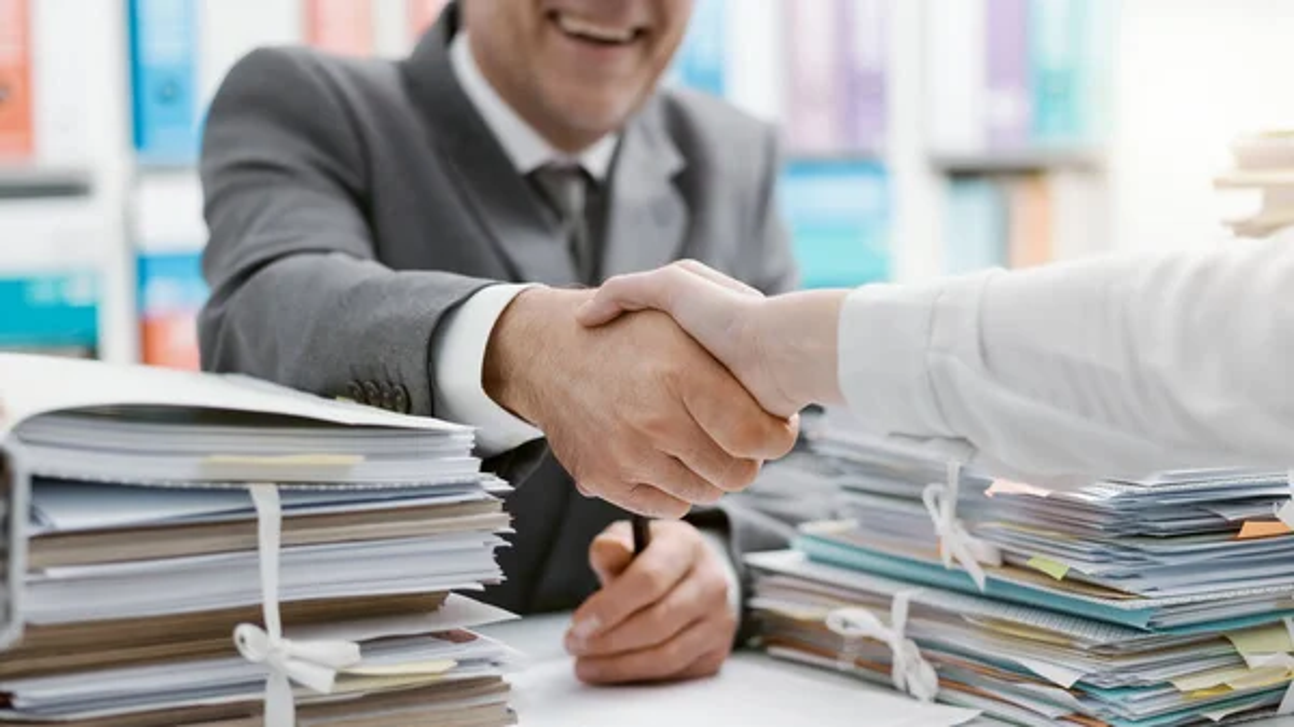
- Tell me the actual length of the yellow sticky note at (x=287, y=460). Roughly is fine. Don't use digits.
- Eight centimetres.
